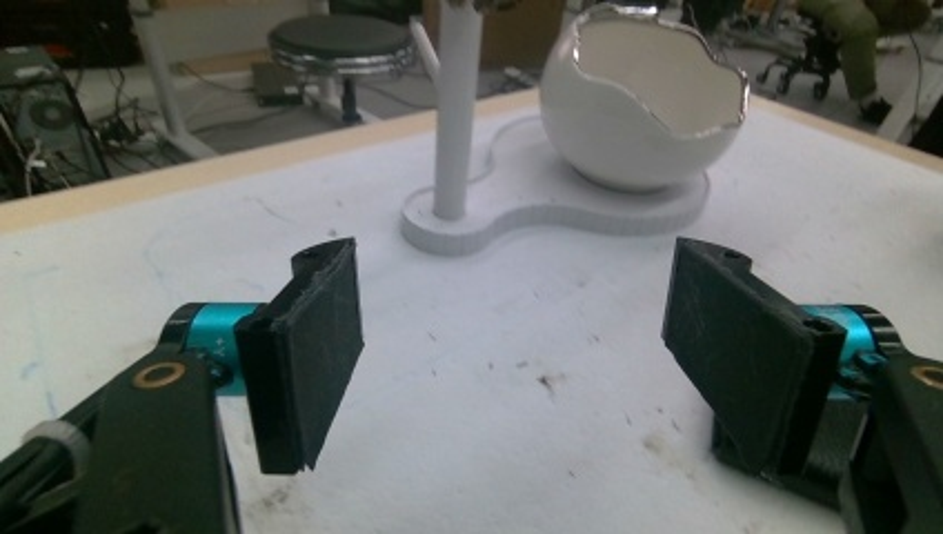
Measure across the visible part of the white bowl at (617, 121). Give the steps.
Real size ≈ 12.2 cm
Opposite edges: (550, 59), (725, 146)
Size in the image = sqrt((725 - 550)^2 + (146 - 59)^2) = 195 px
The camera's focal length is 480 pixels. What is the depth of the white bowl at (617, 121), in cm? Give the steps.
Depth = focal length * real size / size in the image = 480 * 12.2 / 195 = 30.0 cm
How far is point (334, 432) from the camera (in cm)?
18.7
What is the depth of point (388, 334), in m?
0.23
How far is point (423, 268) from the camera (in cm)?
27.1
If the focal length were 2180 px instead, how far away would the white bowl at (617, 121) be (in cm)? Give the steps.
Depth = focal length * real size / size in the image = 2180 * 12.2 / 195 = 136.4 cm
